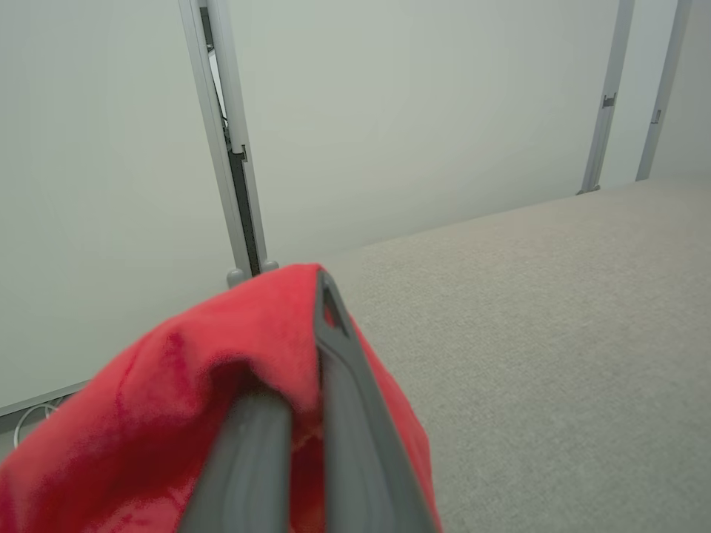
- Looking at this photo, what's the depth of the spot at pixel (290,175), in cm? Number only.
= 75.0
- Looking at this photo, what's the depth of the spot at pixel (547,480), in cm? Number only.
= 24.4
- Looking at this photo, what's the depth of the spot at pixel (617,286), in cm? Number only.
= 42.1
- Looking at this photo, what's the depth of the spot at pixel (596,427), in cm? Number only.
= 27.4
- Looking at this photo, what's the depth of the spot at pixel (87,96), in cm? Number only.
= 52.5
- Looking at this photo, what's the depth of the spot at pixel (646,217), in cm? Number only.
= 59.0
